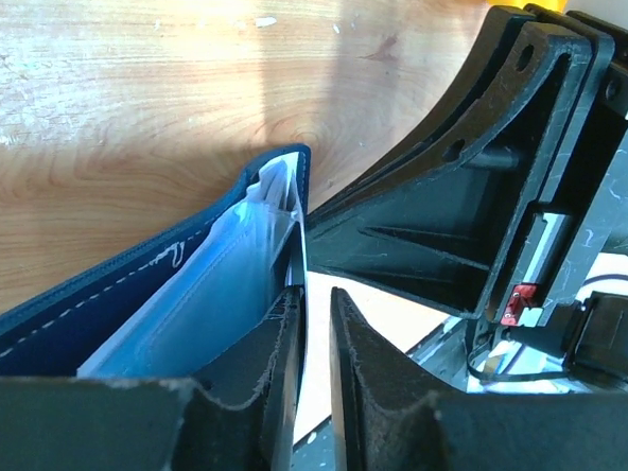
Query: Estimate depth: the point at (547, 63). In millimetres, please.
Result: 119
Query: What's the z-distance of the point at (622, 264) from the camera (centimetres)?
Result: 64.7
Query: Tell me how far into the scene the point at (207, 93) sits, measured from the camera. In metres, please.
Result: 0.150
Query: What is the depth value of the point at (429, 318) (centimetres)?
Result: 34.6
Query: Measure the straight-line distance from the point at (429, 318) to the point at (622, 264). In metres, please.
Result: 0.466
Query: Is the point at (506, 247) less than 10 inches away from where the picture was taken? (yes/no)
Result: yes
